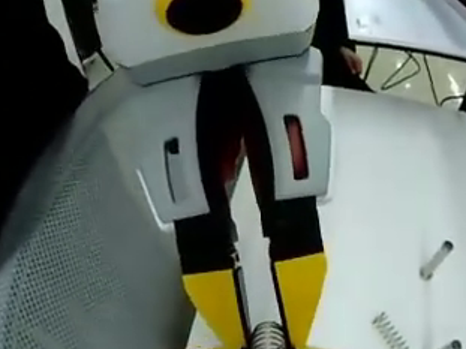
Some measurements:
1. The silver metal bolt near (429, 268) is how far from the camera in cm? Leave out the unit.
28.8
